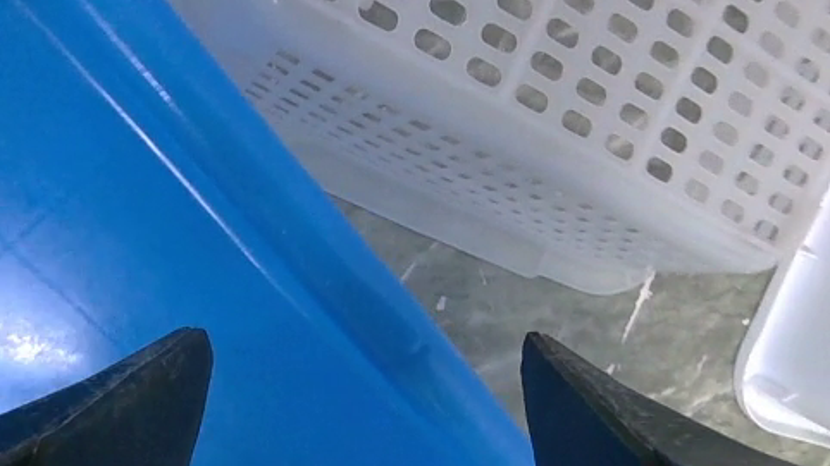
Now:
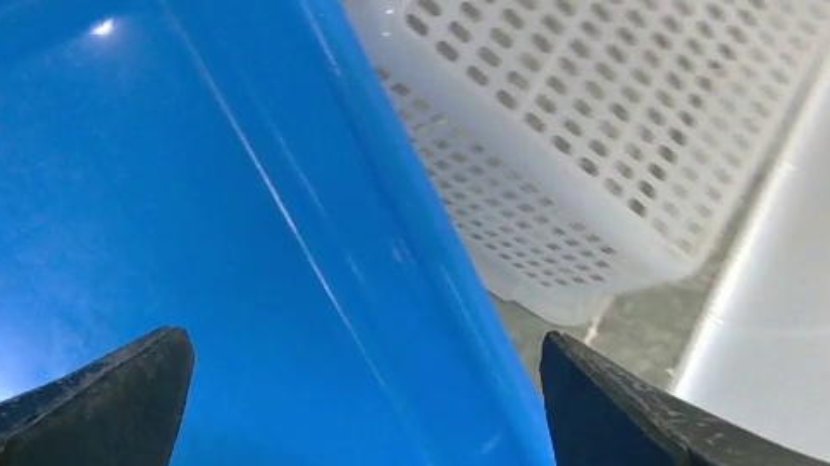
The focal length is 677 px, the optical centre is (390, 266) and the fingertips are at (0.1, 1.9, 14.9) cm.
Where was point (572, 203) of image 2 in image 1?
[601, 200]
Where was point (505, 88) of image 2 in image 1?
[480, 58]
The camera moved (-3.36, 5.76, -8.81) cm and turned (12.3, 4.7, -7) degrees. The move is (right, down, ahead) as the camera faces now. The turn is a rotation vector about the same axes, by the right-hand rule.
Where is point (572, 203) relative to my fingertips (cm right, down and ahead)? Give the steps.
In image 1: (601, 200)
Lens distortion: small
With the camera's turn undone = (601, 200) rotated by (-12.3, -4.7, 7) degrees = (540, 368)
Parallax in y = 368 - 203 = 165 px
Pixels from centre = 368 - 266 = 102 px
Depth = (focal length * move down - pixels from centre * move ahead) / parallax = (677 * 5.76 - 102 * (-8.81)) / 165 = (3899.52 - (-898.62)) / 165 = 4798.14 / 165 = 29.1 cm
Right of the camera = (x - centre x) * depth / focal length = (572 - 390) * 29.1 / 677 = 7.8 cm
Down from the camera = (y - centre y) * depth / focal length = (203 - 266) * 29.1 / 677 = -2.7 cm
From the fingertips = (right, down, depth) - fingertips = (7.8, -2.7, 29.1) - (0.1, 1.9, 14.9) = (7.7, -4.6, 14.2) cm
If I closed now, would that point be between the fingertips? no
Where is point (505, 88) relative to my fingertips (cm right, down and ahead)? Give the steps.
In image 1: (480, 58)
Lens distortion: small
With the camera's turn undone = (480, 58) rotated by (-12.3, -4.7, 7) degrees = (436, 219)
Parallax in y = 219 - 88 = 131 px
Pixels from centre = 219 - 266 = -47 px
Depth = (focal length * move down - pixels from centre * move ahead) / parallax = (677 * 5.76 - (-47) * (-8.81)) / 131 = (3899.52 - 414.07) / 131 = 3485.45 / 131 = 26.6 cm
Right of the camera = (x - centre x) * depth / focal length = (505 - 390) * 26.6 / 677 = 4.5 cm
Down from the camera = (y - centre y) * depth / focal length = (88 - 266) * 26.6 / 677 = -7.0 cm
From the fingertips = (right, down, depth) - fingertips = (4.5, -7.0, 26.6) - (0.1, 1.9, 14.9) = (4.4, -8.9, 11.7) cm
If I closed now, would that point be between the fingertips? no
